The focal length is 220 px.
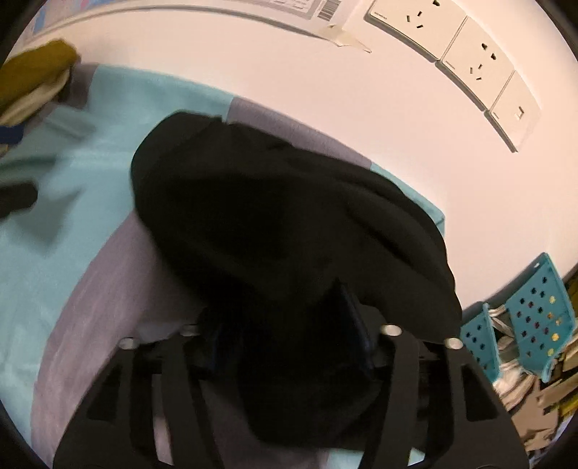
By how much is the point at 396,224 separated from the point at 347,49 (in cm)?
18.6

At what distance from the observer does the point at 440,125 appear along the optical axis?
0.636 ft

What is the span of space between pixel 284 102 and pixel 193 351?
245 millimetres

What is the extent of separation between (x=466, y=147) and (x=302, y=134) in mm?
209

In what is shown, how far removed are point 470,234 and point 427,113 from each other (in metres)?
0.22

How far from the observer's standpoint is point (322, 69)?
191mm

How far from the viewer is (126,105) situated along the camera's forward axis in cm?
20.0

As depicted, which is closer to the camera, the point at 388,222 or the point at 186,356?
the point at 186,356

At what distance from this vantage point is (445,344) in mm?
67

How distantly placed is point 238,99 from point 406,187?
0.731ft

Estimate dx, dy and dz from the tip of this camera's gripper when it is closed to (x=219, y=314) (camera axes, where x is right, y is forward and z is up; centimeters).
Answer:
(-3.5, -3.2, -0.1)

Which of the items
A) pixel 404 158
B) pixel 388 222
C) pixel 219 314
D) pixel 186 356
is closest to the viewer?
pixel 186 356

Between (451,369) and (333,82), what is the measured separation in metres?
0.26

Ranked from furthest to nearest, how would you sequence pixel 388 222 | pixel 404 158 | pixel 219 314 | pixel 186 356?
1. pixel 404 158
2. pixel 388 222
3. pixel 219 314
4. pixel 186 356

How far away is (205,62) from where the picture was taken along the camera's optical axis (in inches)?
8.21

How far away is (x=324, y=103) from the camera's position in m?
0.21

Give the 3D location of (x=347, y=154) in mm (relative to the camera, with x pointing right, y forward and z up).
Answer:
(62, 229, 88)

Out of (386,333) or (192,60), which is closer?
(386,333)

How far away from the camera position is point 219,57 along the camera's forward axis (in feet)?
0.67

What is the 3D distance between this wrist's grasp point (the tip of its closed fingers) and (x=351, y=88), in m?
0.21

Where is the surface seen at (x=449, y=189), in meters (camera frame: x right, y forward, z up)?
(0.217, 0.246, 0.061)

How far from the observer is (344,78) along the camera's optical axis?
191 millimetres

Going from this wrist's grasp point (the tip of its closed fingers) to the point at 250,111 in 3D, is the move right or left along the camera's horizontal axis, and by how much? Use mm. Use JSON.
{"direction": "left", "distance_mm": 46}

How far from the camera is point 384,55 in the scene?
6.29 inches

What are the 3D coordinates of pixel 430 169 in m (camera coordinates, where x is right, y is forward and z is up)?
(0.177, 0.236, 0.082)

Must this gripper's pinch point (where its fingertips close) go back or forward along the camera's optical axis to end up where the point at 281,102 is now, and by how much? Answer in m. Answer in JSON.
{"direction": "forward", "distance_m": 0.091}

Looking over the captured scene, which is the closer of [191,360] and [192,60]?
[191,360]
